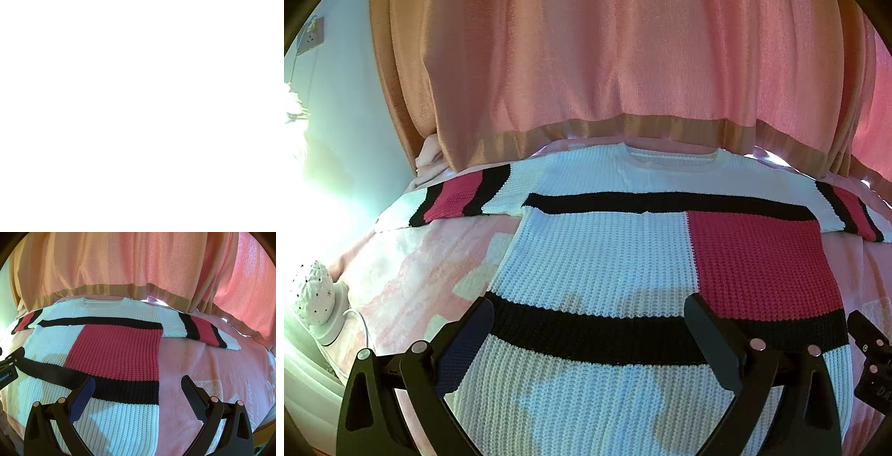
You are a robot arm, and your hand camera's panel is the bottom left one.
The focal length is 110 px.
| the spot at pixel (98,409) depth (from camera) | 14.8cm |
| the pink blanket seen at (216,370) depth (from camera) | 22.8cm |
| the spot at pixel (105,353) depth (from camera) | 23.1cm |
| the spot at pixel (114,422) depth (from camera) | 13.7cm |
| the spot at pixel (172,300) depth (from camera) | 41.1cm |
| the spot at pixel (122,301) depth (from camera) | 41.4cm |
